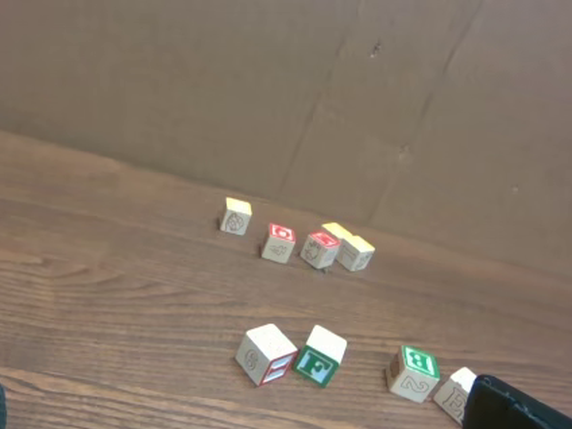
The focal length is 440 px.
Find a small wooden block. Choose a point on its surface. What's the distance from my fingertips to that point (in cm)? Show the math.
Where the fingertips would meet: pixel (224, 399), depth: about 9.5 cm
Small wooden block: pixel (410, 371), depth: about 35.5 cm
Ahead = object depth - fingertip depth = 35.5 - 9.5 = 26.0 cm
Right of the fingertips: about 14.9 cm
Down from the fingertips: about 7.0 cm
Total distance = sqrt(ahead^2 + right^2 + down^2) = sqrt(26.0^2 + 14.9^2 + 7.0^2) = 30.8 cm
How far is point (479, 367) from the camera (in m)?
0.435
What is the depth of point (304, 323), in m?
0.411
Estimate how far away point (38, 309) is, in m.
0.325
